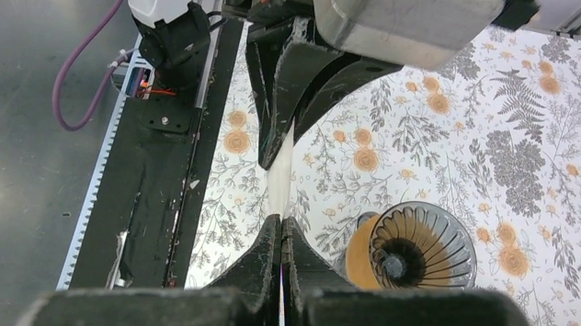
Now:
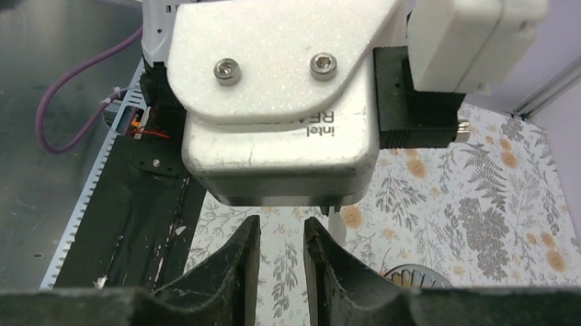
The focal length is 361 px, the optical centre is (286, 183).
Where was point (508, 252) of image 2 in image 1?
[543, 185]
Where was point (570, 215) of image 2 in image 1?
out of view
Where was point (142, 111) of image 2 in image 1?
[149, 71]
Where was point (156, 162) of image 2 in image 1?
[165, 119]
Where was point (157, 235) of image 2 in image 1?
[171, 190]
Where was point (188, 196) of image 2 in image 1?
[200, 150]
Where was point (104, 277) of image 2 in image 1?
[125, 231]
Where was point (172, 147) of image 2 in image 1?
[179, 104]
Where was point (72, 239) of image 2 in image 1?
[94, 198]
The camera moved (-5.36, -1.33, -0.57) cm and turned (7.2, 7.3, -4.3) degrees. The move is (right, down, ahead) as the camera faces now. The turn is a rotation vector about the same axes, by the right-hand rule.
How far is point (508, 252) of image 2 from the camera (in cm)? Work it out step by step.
Same point in image 1: (543, 185)
Lens distortion: small
With the camera's turn undone = (543, 185) rotated by (-7.2, -7.3, 4.3) degrees = (479, 245)
Parallax in x = 479 - 508 = -29 px
Pixels from centre = 479 - 286 = 193 px
Depth = (focal length * move right - pixels from centre * move ahead) / parallax = (361 * (-5.36) - 193 * (-0.57)) / (-29) = (-1934.96 - (-110.01)) / (-29) = -1824.95 / (-29) = 62.9 cm
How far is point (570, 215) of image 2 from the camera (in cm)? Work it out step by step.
Same point in image 1: out of view, so can't triangulate
Estimated depth: about 72.0 cm
